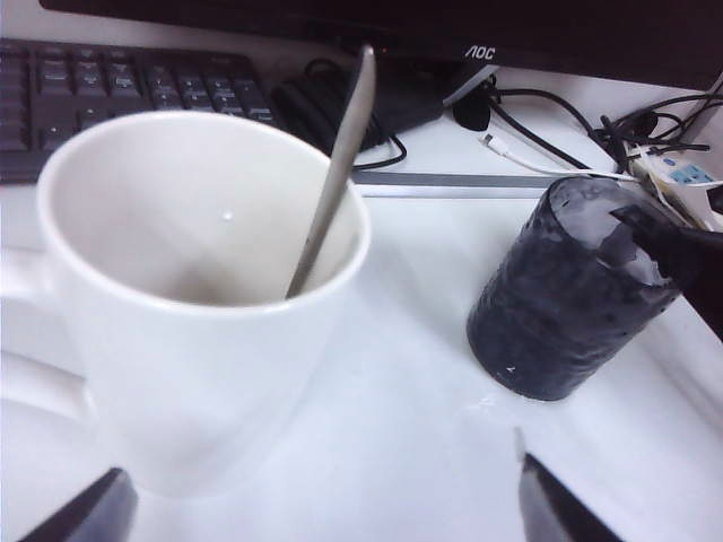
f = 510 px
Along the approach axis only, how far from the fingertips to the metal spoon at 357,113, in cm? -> 8 cm along the approach axis.
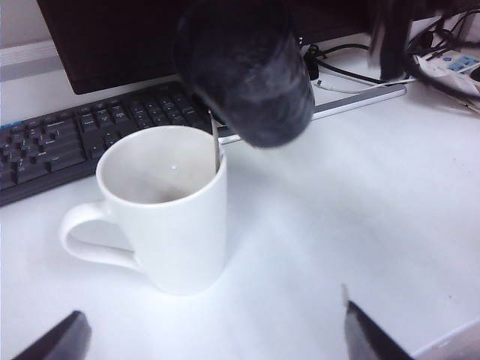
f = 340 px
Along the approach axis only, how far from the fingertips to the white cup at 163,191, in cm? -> 18 cm along the approach axis.
